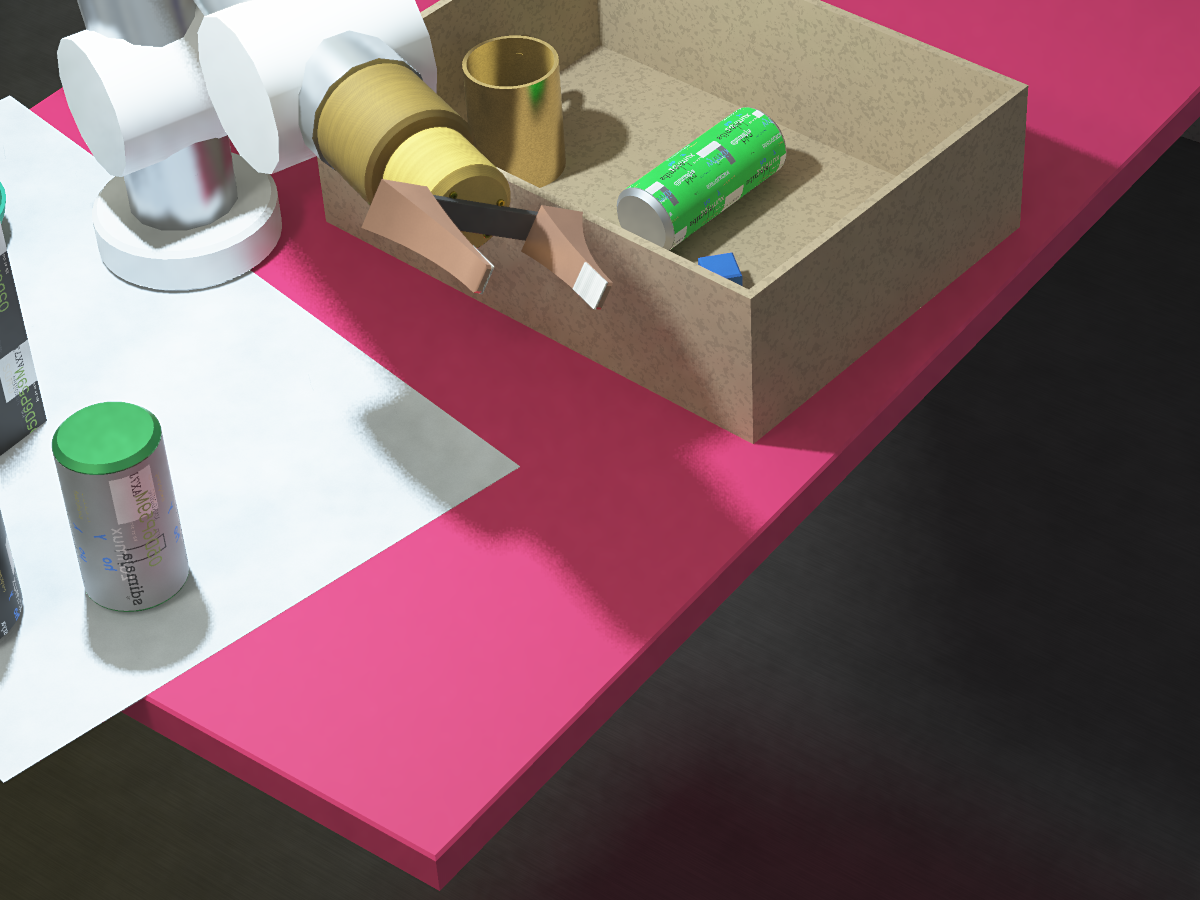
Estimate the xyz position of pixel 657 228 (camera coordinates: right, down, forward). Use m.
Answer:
(0.040, -0.155, 1.957)

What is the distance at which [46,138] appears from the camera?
2.137 meters

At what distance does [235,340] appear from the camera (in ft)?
6.357

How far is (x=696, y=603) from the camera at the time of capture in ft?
5.668

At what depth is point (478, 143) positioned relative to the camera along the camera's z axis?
2.036m

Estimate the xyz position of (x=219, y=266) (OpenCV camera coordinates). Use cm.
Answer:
(-26.8, -12.9, 197.3)

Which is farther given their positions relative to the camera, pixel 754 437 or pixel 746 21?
pixel 746 21

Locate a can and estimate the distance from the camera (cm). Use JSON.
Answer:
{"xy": [121, 505], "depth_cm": 167.5}

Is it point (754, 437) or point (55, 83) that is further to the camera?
point (55, 83)

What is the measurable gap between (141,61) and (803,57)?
0.483 m

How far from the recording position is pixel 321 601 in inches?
68.39

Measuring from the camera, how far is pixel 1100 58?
7.050 ft

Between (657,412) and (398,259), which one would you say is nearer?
(657,412)

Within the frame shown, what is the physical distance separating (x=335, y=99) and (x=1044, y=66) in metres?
0.719

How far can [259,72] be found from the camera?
64.64 inches

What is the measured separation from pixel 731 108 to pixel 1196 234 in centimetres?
109.1

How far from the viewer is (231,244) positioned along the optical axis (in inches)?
77.52

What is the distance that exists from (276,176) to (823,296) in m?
0.480
